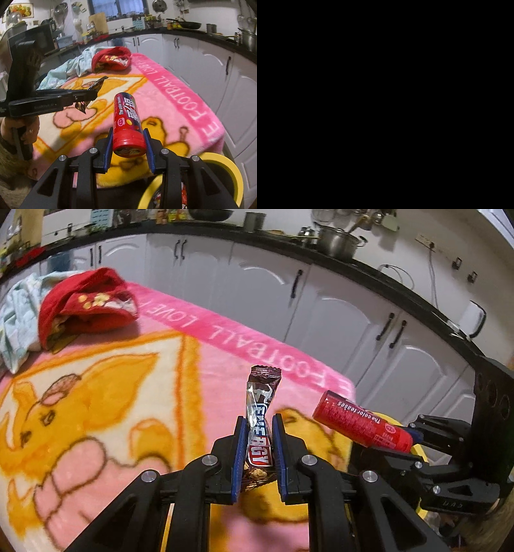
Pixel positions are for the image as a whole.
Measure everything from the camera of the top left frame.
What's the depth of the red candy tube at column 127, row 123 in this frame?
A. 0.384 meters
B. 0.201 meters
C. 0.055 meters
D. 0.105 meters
D.
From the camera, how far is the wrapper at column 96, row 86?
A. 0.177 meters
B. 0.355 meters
A.
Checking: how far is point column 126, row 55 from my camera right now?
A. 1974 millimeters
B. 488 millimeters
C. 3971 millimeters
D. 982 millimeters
B.
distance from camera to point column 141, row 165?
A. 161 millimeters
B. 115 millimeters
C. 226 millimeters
A.
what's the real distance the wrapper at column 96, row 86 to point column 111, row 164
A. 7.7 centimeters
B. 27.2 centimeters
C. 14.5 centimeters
C.
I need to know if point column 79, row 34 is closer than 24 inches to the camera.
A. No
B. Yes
A.
